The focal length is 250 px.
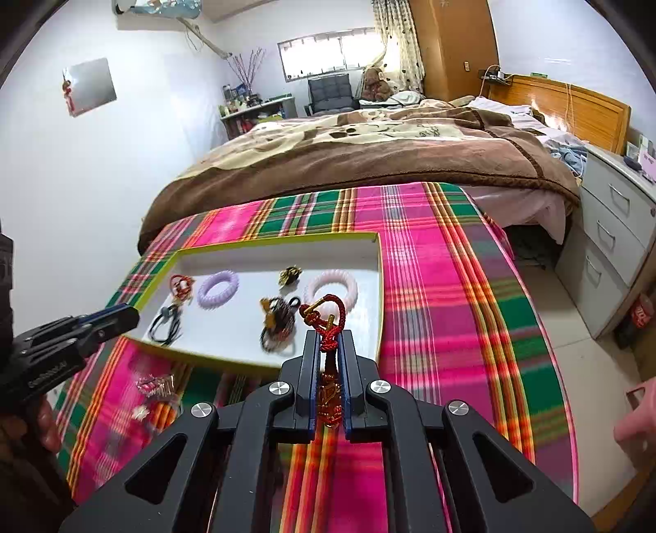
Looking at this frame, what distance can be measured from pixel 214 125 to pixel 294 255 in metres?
2.595

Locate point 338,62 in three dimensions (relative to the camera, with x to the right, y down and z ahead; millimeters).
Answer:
(144, -2364, 2066)

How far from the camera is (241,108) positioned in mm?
2194

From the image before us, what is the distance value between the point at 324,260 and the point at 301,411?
8.48 inches

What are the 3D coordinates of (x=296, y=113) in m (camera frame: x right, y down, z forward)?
(-0.333, -1.812, 2.401)

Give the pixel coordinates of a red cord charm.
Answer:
(323, 316)

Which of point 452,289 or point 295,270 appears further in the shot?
point 295,270

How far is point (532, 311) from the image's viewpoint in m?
0.176

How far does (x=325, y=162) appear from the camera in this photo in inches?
28.83

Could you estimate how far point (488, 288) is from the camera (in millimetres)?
209

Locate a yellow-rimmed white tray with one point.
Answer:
[378,287]

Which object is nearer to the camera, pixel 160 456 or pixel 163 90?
pixel 160 456

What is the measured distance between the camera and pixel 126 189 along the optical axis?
1.196 m

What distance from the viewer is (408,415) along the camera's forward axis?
61 millimetres

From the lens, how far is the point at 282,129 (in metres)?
1.264

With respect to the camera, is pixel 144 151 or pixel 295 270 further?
pixel 144 151

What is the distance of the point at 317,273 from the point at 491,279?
184 millimetres

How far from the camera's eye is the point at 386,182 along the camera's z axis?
0.656m
